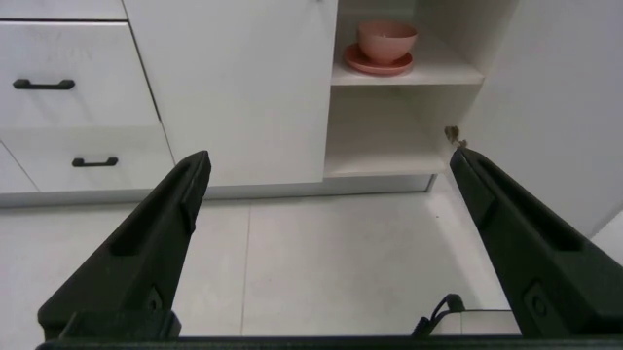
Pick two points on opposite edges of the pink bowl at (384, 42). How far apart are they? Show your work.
True size ≈ 12.7 cm
Edges: (358, 42), (414, 42)
Apparent size = 414 − 358 = 56 px
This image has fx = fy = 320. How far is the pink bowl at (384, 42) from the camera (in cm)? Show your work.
Distance = focal length × true size / apparent size = 320 × 12.7 / 56 = 72.6 cm
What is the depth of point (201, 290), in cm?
76.7
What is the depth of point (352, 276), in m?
0.81
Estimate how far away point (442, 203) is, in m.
1.00
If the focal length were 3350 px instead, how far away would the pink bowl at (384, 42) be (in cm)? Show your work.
Distance = focal length × true size / apparent size = 3350 × 12.7 / 56 = 759.7 cm
